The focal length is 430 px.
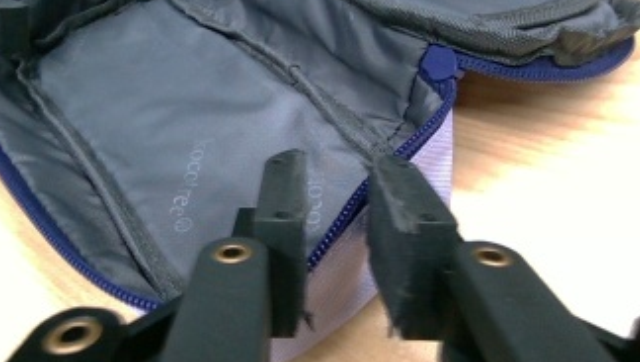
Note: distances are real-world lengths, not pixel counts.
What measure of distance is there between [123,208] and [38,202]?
0.031 meters

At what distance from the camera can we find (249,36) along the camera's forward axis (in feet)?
0.661

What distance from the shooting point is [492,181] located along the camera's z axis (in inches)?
6.12

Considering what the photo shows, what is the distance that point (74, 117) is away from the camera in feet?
0.613

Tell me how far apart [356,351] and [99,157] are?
126 millimetres

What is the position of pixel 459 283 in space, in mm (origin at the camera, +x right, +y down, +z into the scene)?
(22, 16, 70)

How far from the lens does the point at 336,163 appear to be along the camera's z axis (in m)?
0.157

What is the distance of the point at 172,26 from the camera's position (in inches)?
8.41

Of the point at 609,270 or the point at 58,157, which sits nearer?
the point at 609,270

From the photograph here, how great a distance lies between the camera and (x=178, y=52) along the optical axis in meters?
0.202

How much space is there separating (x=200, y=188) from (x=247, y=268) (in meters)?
0.097

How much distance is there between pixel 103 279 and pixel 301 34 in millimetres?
129

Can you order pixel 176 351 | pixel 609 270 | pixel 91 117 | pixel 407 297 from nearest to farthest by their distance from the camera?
1. pixel 176 351
2. pixel 407 297
3. pixel 609 270
4. pixel 91 117

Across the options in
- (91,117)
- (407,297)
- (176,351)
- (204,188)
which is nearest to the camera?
(176,351)

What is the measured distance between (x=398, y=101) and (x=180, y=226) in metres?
0.093

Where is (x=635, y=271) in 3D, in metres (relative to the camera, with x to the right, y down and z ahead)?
(0.094, 0.027, 0.132)

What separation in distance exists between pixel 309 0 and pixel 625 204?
0.141m

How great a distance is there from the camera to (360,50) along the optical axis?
0.563 ft

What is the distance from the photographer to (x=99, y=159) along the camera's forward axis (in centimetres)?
17.2

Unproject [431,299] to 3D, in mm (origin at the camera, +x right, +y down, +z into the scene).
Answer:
(20, 21, 78)

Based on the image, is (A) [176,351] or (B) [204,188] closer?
(A) [176,351]

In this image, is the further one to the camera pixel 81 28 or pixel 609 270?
pixel 81 28

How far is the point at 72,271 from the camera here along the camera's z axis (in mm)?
160
